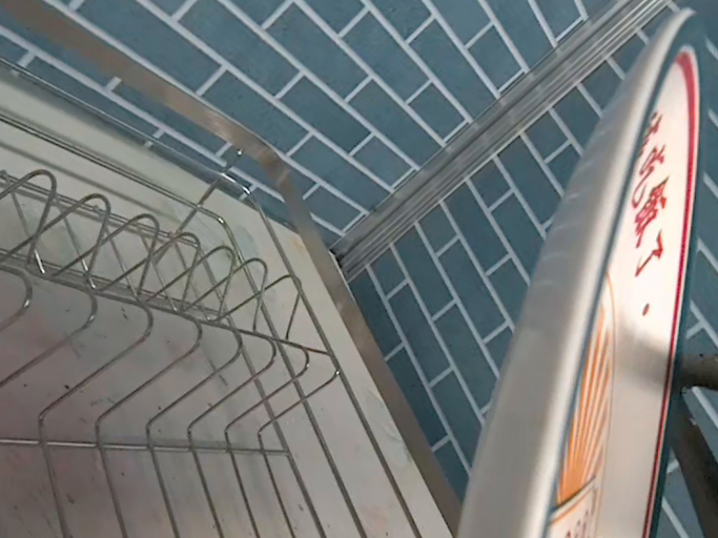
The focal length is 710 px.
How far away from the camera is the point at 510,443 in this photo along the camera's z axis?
0.250 ft

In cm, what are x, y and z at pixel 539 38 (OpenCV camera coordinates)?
(20.6, -23.7, 79.8)

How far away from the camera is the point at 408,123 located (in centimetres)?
82.0

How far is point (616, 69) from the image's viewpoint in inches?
31.36

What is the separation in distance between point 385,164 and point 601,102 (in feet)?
0.85

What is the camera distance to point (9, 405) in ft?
1.19

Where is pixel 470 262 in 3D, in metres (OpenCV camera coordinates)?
(0.137, -0.003, 0.843)

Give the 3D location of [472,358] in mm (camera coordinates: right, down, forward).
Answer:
(135, 102, 806)

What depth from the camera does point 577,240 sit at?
0.285ft

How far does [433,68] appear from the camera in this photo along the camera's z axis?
768 millimetres

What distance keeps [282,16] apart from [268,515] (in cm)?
40.4

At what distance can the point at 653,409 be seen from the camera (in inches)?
7.67

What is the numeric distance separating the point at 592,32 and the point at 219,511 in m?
0.64

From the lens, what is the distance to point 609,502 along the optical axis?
18.3 cm

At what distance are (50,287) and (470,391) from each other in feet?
1.60

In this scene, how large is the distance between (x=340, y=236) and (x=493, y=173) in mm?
210

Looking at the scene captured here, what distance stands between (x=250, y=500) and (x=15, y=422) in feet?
0.51

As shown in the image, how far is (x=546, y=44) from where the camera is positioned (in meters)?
0.81
